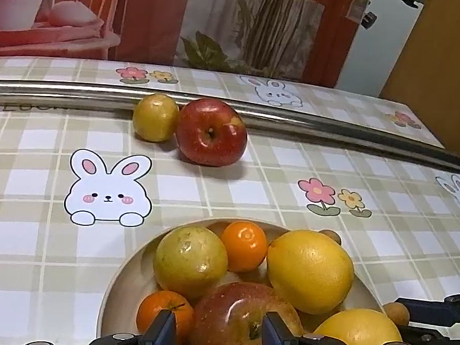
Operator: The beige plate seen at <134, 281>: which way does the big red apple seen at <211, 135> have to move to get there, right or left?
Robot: left
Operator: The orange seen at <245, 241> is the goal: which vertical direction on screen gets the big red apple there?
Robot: down
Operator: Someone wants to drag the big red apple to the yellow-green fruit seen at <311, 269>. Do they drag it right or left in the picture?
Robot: right
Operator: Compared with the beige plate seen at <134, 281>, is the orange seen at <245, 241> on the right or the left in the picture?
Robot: right
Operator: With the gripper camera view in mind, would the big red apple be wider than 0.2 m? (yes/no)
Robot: no
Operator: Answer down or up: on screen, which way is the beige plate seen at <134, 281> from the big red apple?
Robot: down
